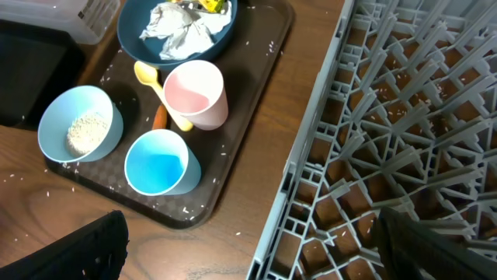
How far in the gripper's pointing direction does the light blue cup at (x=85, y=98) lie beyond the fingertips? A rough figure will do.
311 mm
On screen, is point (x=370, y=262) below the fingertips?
Yes
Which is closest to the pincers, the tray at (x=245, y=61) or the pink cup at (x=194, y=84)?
The pink cup
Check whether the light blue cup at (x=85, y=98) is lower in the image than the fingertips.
No
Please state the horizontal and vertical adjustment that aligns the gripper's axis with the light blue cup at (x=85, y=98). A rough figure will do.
Left: 254 mm / down: 35 mm
